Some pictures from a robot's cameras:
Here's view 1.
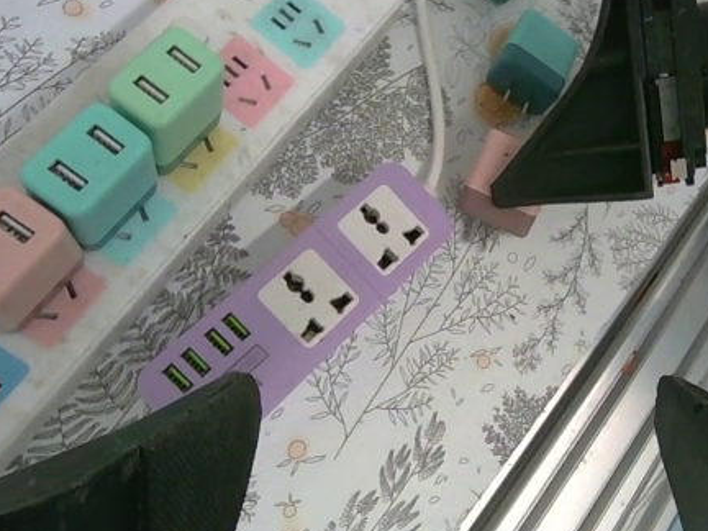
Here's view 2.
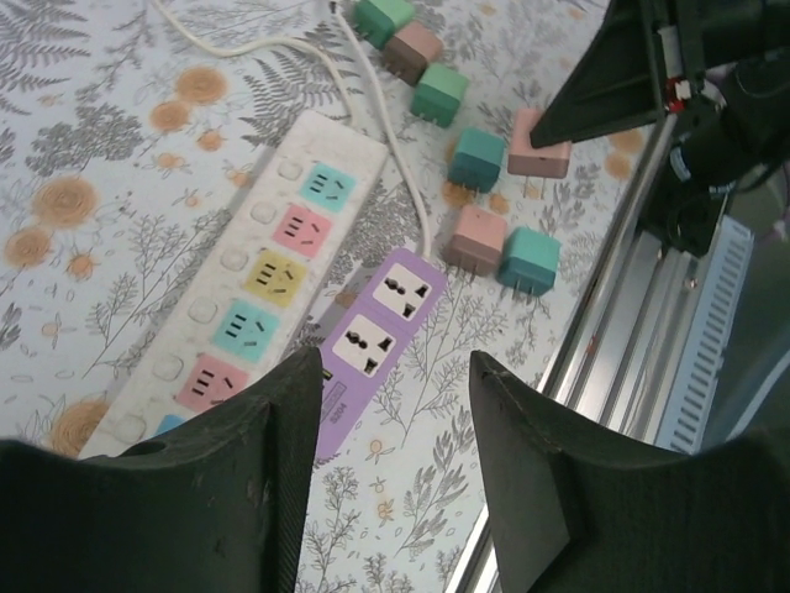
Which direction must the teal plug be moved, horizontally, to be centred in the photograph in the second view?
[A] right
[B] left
[B]

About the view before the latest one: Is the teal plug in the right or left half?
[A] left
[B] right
[A]

